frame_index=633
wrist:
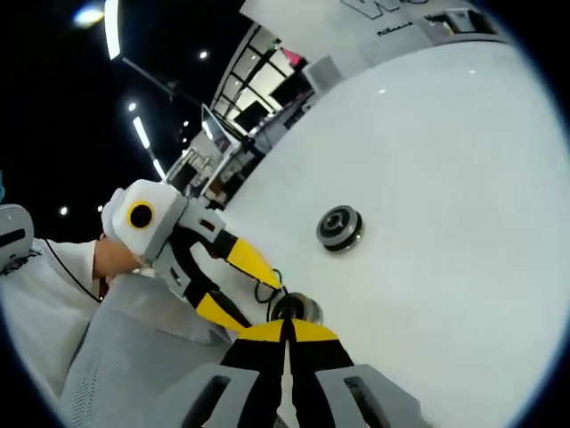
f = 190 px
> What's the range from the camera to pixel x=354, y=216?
Roughly 15.1 cm from the viewpoint.
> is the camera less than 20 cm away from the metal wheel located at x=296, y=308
Yes.
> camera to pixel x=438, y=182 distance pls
12.1 cm from the camera.
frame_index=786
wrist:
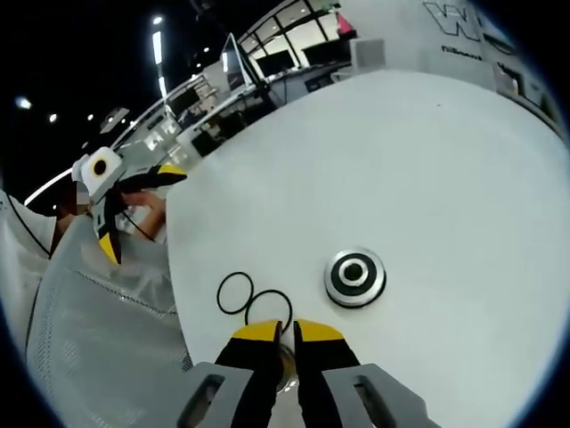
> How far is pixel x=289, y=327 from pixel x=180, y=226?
Best guess: 26.8 cm.
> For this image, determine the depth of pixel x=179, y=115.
I'd say 255.3 cm.
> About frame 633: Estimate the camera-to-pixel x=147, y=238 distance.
The depth is 14.2 cm.
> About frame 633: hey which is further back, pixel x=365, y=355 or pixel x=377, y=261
Pixel x=377, y=261 is the more distant one.
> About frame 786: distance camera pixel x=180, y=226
I'd estimate 29.8 cm.
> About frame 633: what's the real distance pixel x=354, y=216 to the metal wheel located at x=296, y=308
They're about 8.9 cm apart.
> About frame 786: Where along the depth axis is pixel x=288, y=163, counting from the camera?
The depth is 27.6 cm.
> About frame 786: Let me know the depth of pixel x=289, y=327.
I'd estimate 12.7 cm.
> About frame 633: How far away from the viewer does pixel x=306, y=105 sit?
Roughly 156.3 cm from the viewpoint.
